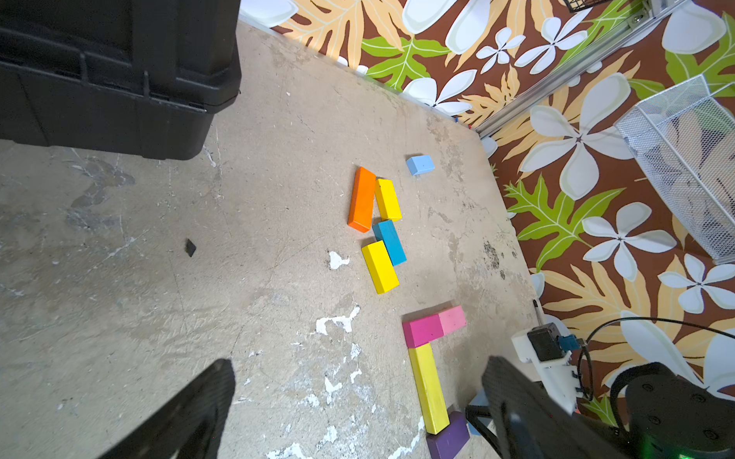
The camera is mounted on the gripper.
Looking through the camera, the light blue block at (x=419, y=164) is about 48 centimeters away.
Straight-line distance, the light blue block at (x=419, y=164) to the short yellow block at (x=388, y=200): 13 centimeters.
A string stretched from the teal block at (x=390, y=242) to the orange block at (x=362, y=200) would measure 7 centimeters.
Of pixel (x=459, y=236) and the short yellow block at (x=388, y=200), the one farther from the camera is pixel (x=459, y=236).
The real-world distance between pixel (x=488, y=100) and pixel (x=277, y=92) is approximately 59 centimeters.
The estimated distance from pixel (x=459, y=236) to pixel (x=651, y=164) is 35 centimeters.
